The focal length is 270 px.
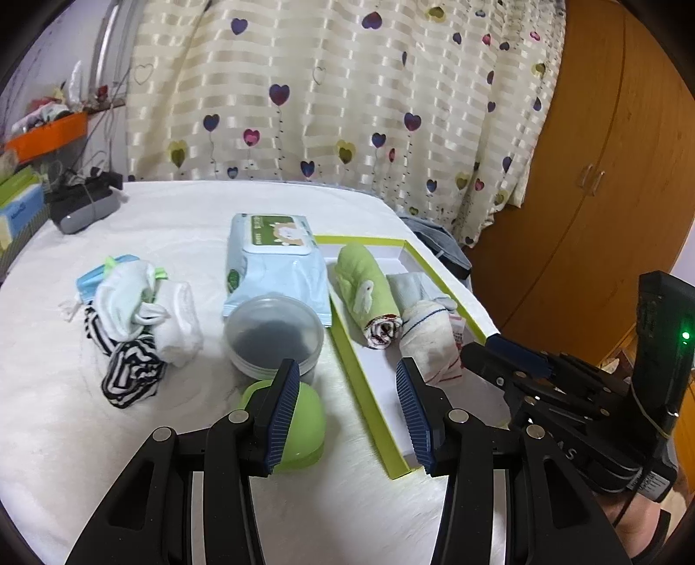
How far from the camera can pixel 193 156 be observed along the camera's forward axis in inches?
20.63

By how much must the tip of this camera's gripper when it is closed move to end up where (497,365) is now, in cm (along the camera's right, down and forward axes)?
(9.4, 0.9, 1.3)

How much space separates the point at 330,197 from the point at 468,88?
644 mm

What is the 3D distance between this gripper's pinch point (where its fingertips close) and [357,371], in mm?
80

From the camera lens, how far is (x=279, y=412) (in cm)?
8.4

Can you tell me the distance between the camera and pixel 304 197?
49.4 cm

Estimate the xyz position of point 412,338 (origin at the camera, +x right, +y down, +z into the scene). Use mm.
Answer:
(54, 36, 215)

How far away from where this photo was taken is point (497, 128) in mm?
703

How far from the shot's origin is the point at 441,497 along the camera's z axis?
156mm

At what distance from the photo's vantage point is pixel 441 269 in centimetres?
41.7

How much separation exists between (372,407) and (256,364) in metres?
0.090

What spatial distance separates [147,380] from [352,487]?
172mm

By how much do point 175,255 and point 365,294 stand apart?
24.1 cm

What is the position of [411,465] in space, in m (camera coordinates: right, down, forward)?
(0.050, 0.131, 0.173)

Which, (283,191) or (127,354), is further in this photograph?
(283,191)

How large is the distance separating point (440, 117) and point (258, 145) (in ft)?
1.876

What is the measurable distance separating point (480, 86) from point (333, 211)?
0.727 meters

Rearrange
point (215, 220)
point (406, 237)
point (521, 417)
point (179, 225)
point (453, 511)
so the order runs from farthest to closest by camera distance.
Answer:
point (406, 237) → point (215, 220) → point (179, 225) → point (521, 417) → point (453, 511)

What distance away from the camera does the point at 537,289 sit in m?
0.805

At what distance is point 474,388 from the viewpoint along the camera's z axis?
243mm

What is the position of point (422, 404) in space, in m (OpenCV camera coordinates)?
(0.026, 0.037, 0.083)

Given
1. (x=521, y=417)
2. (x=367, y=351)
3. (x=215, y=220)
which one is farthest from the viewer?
(x=215, y=220)

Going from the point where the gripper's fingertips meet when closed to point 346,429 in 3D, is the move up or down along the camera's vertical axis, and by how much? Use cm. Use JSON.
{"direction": "down", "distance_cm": 7.0}

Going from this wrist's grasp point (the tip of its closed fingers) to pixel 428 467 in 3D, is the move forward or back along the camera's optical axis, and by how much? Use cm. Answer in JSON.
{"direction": "back", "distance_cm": 6.4}

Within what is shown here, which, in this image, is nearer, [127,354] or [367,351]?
[127,354]

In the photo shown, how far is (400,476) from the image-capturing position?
0.154 metres

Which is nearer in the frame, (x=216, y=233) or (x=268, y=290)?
(x=268, y=290)
